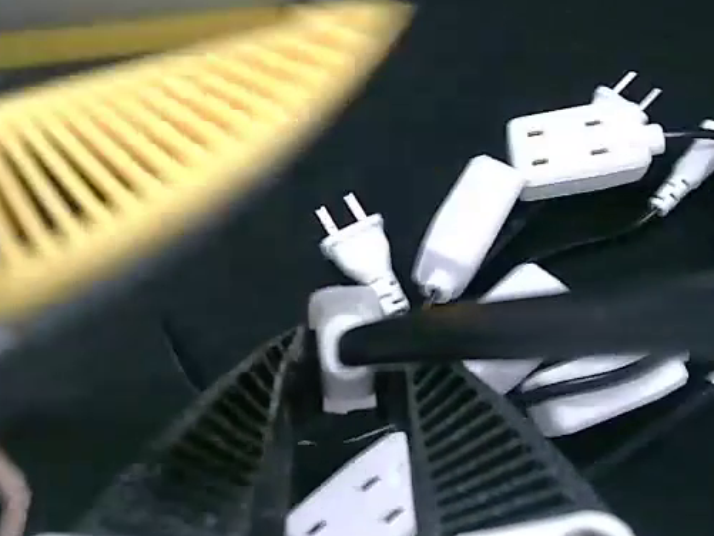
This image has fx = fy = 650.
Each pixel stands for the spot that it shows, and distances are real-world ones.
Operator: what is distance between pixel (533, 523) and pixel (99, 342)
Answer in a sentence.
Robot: The distance is about 0.20 m.
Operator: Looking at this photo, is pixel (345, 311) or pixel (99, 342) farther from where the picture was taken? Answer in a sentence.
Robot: Pixel (99, 342) is the farther one.
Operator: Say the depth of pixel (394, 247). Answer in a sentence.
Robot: It's roughly 0.25 m from the lens.
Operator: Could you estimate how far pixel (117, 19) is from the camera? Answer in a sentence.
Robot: The camera is 0.09 m from pixel (117, 19).
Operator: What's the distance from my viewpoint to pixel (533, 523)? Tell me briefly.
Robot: Somewhere near 0.08 m.
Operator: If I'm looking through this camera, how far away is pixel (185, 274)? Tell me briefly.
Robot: Roughly 0.25 m.
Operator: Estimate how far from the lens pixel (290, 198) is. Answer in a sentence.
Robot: It's 0.26 m away.
